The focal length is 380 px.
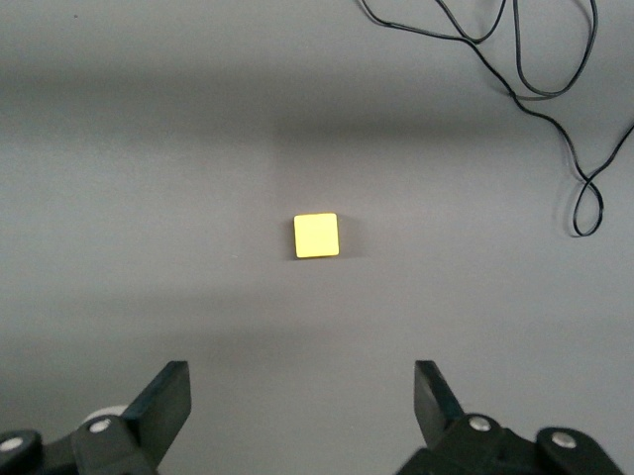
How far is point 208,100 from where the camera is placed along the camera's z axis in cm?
49.6

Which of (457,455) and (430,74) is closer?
(457,455)

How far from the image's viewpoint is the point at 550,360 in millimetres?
520

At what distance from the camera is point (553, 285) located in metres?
0.51

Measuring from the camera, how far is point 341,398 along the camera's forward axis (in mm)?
527

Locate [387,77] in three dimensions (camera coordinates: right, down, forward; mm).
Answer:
(88, -208, 491)

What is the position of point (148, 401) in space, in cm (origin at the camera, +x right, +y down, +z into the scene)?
(-5.4, 5.1, 11.9)

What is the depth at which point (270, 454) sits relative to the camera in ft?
1.76

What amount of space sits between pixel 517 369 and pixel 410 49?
45.1cm

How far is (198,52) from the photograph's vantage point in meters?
0.49

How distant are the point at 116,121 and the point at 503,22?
20.34 inches

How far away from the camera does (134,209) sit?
508mm

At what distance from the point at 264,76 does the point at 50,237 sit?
1.180 ft

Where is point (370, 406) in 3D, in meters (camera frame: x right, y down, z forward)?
(0.071, 0.232, 0.528)

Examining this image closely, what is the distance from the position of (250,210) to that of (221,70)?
7.23 inches

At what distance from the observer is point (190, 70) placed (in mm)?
493

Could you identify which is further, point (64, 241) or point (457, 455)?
point (64, 241)

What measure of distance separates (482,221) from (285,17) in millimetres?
368

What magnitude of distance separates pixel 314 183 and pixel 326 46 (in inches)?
6.95

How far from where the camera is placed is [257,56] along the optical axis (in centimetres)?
49.1
